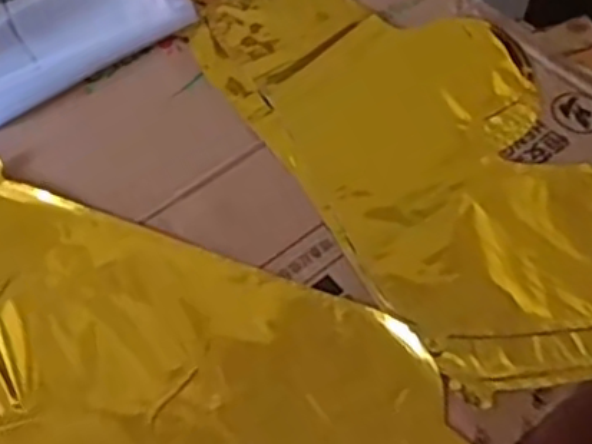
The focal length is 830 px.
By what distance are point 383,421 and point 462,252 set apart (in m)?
0.125

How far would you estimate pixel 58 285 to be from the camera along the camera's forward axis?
0.530 meters

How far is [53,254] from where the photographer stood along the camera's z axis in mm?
541

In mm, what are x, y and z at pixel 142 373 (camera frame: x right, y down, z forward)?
(-94, 90, 509)

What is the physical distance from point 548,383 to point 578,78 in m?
0.252

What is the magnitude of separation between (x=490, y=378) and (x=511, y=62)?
266 millimetres

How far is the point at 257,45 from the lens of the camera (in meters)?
0.667

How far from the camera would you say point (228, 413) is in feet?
1.643

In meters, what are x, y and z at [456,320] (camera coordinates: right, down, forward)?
(0.095, 0.057, 0.543)

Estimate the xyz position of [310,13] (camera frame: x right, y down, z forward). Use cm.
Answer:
(1.1, -17.3, 68.2)

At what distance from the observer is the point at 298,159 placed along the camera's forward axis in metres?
0.597

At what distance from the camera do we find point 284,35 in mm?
673

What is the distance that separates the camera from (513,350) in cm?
53.8

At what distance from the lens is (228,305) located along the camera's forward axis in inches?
21.02

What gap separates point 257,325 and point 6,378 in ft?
0.512

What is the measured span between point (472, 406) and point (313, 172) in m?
0.182

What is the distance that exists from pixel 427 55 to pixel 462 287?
0.198 m

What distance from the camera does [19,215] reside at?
1.828 ft
